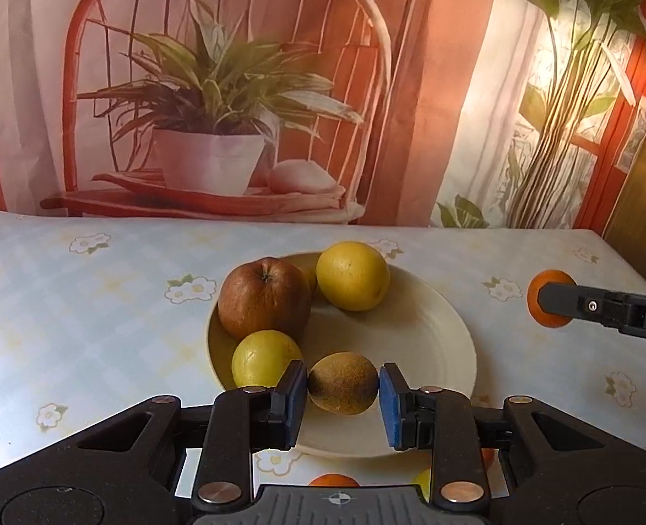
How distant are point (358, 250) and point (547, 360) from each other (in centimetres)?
19.7

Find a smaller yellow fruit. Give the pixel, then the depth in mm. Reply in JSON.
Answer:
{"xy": [263, 358], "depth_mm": 239}

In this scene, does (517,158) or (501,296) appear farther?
(517,158)

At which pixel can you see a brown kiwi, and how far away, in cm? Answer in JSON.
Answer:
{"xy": [343, 381], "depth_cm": 14.3}

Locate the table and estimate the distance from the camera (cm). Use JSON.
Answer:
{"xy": [72, 320], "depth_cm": 29.0}

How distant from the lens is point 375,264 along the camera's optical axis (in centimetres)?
31.6

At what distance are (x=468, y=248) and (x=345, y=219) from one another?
184 mm

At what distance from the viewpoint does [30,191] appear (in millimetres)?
464

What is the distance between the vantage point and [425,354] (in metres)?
0.307

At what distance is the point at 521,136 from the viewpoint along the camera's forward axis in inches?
20.99

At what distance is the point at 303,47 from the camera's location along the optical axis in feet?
1.380

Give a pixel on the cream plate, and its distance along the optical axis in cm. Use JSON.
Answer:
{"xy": [450, 341], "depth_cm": 30.6}

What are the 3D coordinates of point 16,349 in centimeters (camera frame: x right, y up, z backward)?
(-24.3, -6.6, -25.4)

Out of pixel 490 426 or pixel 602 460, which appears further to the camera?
pixel 490 426

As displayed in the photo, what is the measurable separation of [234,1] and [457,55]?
276mm

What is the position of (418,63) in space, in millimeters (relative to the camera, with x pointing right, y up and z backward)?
(113, 243, -451)

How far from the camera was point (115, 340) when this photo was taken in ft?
0.930

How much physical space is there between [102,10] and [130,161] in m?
0.200

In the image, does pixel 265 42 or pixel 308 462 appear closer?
pixel 308 462

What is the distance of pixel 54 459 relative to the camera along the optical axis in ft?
0.194

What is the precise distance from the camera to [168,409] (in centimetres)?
8.9

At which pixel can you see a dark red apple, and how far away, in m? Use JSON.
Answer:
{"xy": [263, 297], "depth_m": 0.269}

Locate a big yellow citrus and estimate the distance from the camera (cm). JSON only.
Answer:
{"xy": [355, 276], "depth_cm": 31.0}
